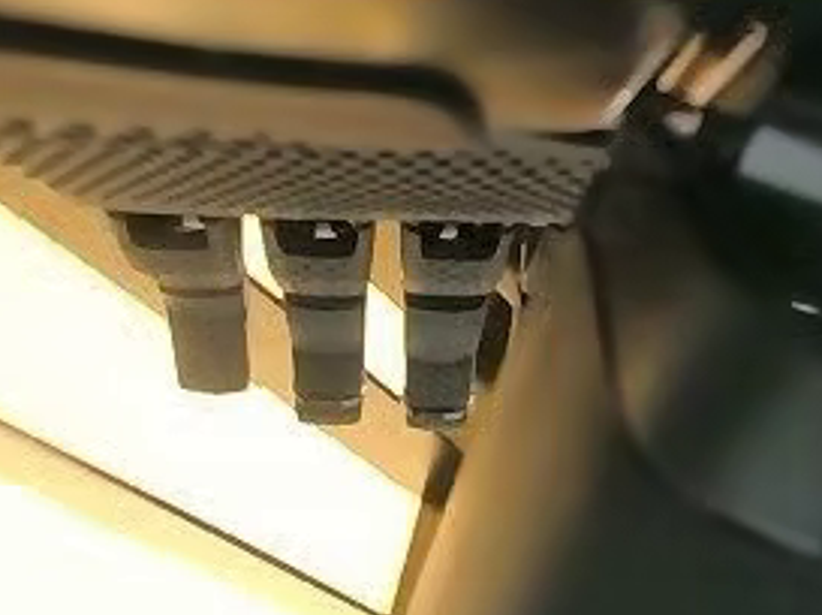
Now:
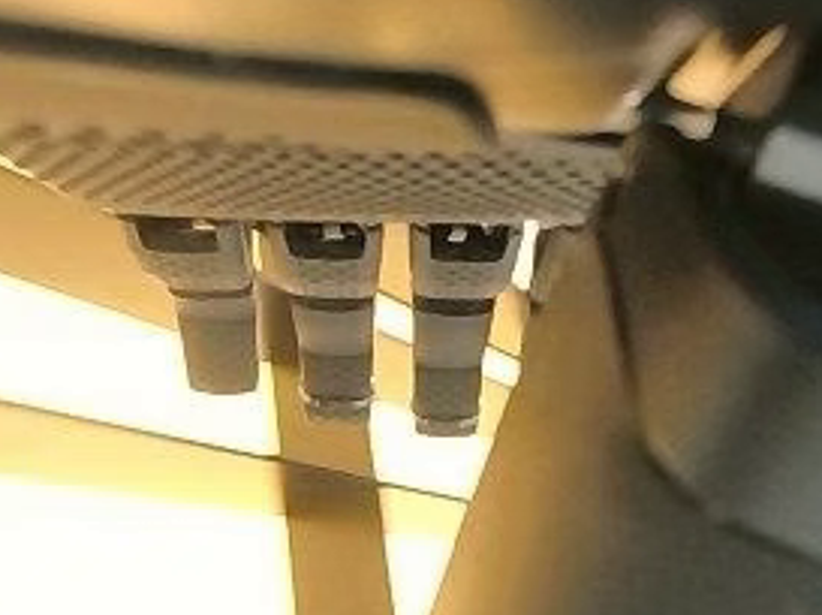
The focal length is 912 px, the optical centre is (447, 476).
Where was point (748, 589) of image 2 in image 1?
on the gripper
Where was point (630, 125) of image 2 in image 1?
on the gripper
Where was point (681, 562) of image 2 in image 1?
on the gripper
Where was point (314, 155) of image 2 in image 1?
on the gripper
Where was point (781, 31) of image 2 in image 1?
on the gripper
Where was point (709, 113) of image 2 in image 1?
on the gripper
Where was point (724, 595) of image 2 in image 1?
on the gripper
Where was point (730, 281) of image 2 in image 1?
on the gripper
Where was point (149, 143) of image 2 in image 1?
on the gripper
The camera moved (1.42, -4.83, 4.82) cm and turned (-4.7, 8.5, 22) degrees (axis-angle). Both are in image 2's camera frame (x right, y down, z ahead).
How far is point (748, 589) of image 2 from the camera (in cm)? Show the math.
Same point in image 1: it moves with the camera, so can't triangulate
Depth ≈ 5.1 cm
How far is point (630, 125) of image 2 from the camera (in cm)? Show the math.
Same point in image 1: it moves with the camera, so can't triangulate
Depth ≈ 5.6 cm
